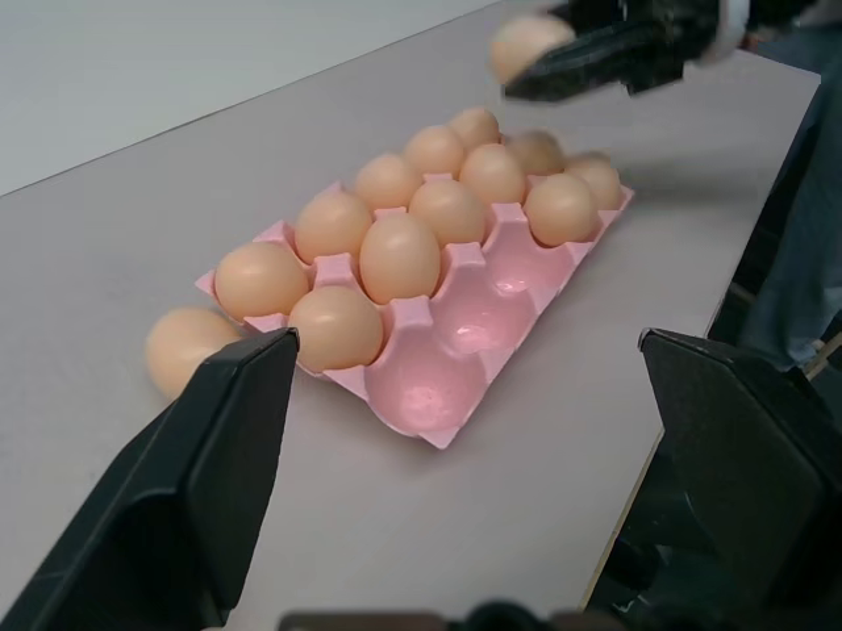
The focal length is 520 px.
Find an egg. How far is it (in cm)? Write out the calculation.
Pixel: (261, 279)
Edges: (215, 285), (304, 273)
Span in pixels = √((304 − 215)² + (285 − 273)²) = 90 px
Real span ≈ 3.8 cm
Distance from the camera = focal length × real span / span in pixels = 520 × 3.8 / 90 = 22.0 cm
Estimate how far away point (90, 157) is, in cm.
33.4
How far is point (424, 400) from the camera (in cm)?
22.9
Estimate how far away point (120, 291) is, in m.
0.261
